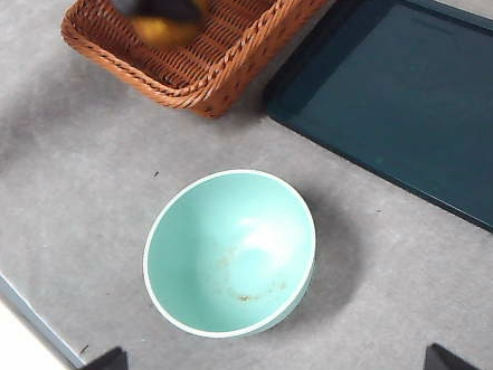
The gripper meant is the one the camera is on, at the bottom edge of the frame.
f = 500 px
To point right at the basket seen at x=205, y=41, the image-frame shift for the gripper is up.
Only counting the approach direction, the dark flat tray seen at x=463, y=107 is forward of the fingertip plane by 29.6cm.
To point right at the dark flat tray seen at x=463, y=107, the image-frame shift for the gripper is up.
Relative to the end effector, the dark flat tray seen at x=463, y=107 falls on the right.
